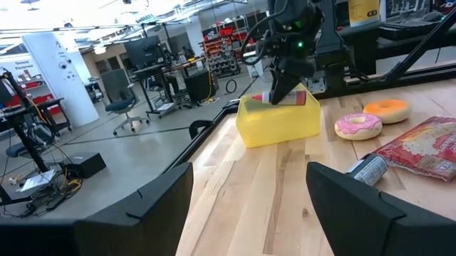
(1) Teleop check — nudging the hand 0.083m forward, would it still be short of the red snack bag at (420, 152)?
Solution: Yes.
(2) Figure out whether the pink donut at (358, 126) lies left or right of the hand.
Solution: Right.
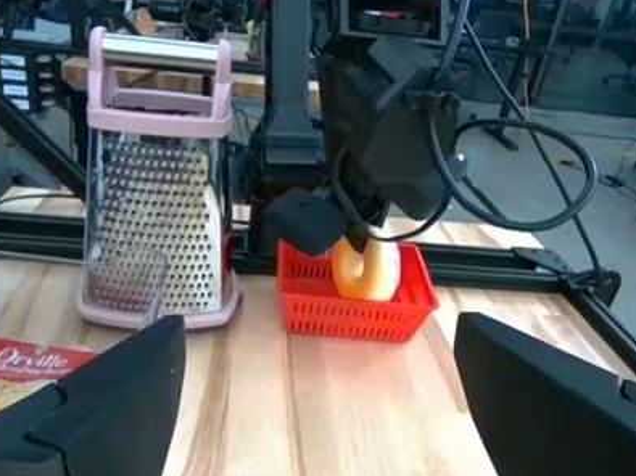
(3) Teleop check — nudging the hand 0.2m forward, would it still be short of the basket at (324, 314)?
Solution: Yes.
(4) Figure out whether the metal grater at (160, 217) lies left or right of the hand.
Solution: Left.
